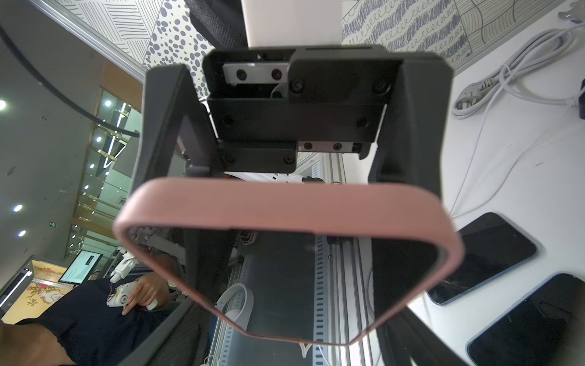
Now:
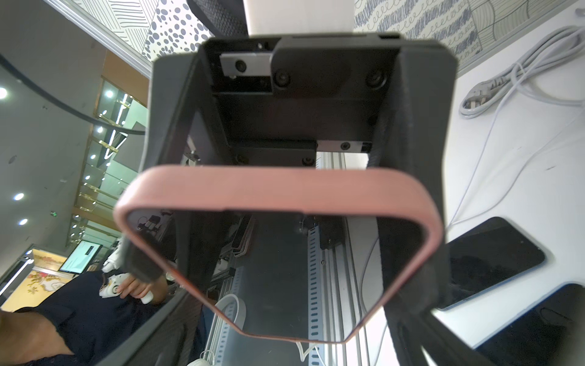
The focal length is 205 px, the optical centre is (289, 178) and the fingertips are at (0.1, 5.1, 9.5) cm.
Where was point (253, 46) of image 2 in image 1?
[252, 57]
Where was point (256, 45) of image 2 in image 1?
[255, 56]
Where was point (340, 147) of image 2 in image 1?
[332, 147]
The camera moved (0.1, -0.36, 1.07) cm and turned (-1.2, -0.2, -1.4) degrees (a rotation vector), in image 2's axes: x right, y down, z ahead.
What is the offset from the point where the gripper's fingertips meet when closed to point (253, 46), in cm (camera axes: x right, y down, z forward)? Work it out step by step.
In image 1: (252, 57)
Lens distortion: small
Corrected for the turn = (252, 57) rotated by (1.2, 0.2, 1.4) degrees = (255, 50)
Parallax in y = 50 - 46 = 4 px, too small to triangulate
Depth ≈ 9.5 cm
Right of the camera ≈ -1.7 cm
Down from the camera ≈ -5.7 cm
Offset = (right, down, depth) - fingertips = (-1.7, -5.7, 9.5) - (0.1, 5.1, 9.5) = (-1.8, -10.8, 0.0) cm
Would the fingertips close on that exact spot? no
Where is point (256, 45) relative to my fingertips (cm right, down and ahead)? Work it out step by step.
In image 1: (255, 56)
Lens distortion: small
Corrected for the turn = (255, 56) rotated by (1.2, 0.2, 1.4) degrees = (258, 49)
Parallax in y = 49 - 45 = 4 px, too small to triangulate
Depth ≈ 9.5 cm
Right of the camera ≈ -1.6 cm
Down from the camera ≈ -5.7 cm
Offset = (right, down, depth) - fingertips = (-1.6, -5.7, 9.5) - (0.1, 5.1, 9.5) = (-1.7, -10.8, 0.0) cm
Would the fingertips close on that exact spot? no
